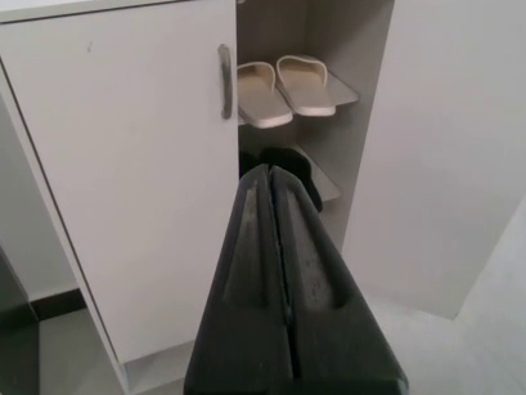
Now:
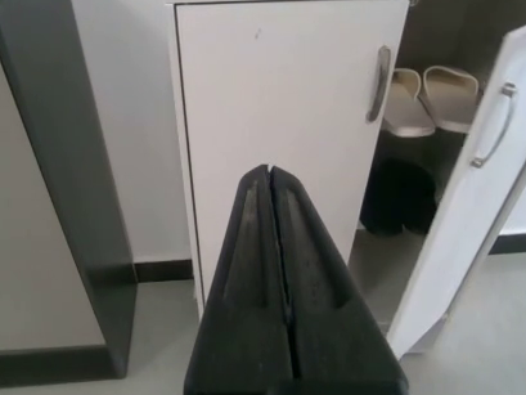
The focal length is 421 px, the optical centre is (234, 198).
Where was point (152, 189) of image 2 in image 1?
[32, 221]
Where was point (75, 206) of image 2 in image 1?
out of view
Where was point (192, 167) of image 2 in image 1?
[53, 193]
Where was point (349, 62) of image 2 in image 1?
[190, 64]
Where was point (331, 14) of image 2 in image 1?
[159, 19]
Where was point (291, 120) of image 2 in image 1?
[146, 129]
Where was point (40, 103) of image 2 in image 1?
out of view
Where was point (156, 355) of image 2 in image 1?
[70, 394]
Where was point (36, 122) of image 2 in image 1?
out of view
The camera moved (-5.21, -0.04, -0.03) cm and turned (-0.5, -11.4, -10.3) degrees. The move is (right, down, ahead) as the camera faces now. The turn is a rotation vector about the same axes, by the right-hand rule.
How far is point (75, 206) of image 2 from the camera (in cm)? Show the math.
Same point in image 1: out of view, so can't triangulate
Estimated depth ≈ 57.9 cm
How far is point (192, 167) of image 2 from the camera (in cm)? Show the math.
Same point in image 1: (53, 193)
Lens distortion: small
Without the rotation = (53, 193) rotated by (0.5, 11.4, 10.3) degrees = (149, 167)
Disparity in x = 149 - 192 = -43 px
Pixels from centre = 149 - 234 = -85 px
Depth = (focal length × move right - pixels from centre × move ahead) / disparity = (421 × (-5.21) - (-85) × (-0.03)) / (-43) = (-2193.41 - 2.55) / (-43) = -2195.96 / (-43) = 51.1 cm
